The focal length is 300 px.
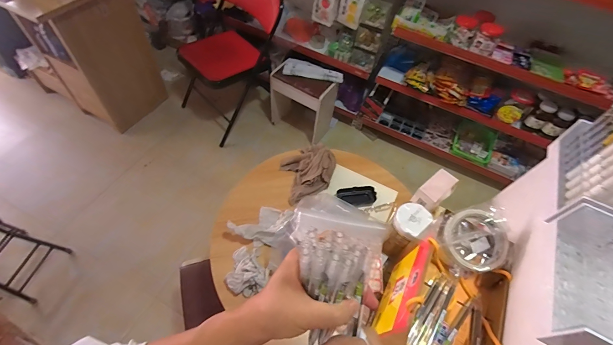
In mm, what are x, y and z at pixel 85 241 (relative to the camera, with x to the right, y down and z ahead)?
(-1042, 323, 1403)

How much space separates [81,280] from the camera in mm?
1174

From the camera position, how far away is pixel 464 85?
145.2 cm

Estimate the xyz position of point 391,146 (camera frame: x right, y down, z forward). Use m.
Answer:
(0.509, -0.154, 1.784)

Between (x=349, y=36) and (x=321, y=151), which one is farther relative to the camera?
(x=349, y=36)

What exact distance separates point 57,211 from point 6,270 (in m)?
0.286

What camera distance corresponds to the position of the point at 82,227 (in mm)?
1400

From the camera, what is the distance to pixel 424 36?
1.315 m

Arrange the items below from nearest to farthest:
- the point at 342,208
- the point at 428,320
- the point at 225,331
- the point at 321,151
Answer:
1. the point at 225,331
2. the point at 428,320
3. the point at 342,208
4. the point at 321,151

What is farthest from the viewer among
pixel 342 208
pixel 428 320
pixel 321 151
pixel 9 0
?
pixel 9 0

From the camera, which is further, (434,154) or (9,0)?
(434,154)

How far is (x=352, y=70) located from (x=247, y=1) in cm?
63.6

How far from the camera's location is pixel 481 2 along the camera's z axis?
55.86 inches

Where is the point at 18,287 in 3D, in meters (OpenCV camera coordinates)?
(-1.127, 0.450, 1.165)

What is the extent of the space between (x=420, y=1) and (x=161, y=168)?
1533 mm

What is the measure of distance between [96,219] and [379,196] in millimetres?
1363

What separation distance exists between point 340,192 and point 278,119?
1.101 meters

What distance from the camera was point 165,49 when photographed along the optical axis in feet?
6.634

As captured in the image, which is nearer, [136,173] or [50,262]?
[50,262]

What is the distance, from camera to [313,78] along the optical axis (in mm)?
1547

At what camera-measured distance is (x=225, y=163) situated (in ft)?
5.412

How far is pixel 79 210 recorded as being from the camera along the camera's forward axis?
142.9 centimetres

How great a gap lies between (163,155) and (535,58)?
1840 millimetres
